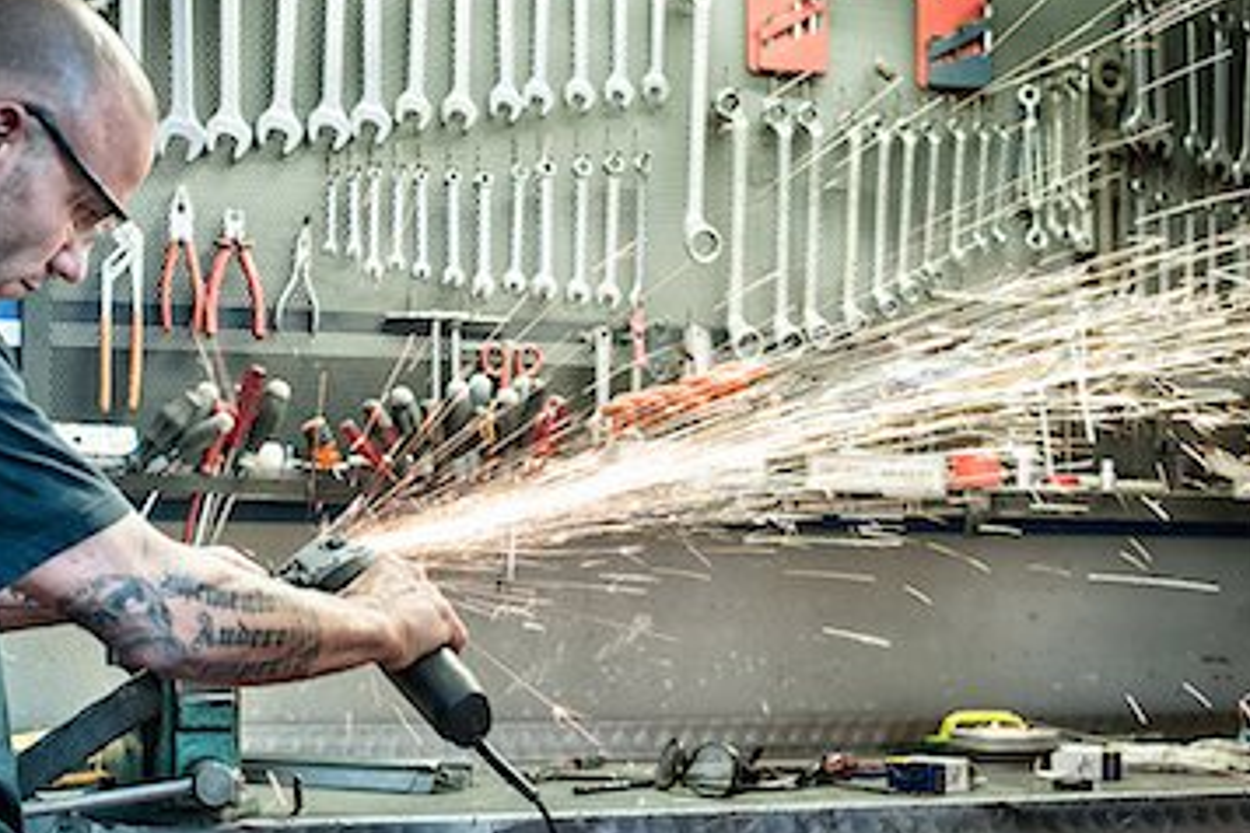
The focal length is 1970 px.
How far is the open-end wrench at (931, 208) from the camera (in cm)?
425.0
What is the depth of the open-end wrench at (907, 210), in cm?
423.4
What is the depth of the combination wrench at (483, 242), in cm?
398.0
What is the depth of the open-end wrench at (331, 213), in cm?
391.6
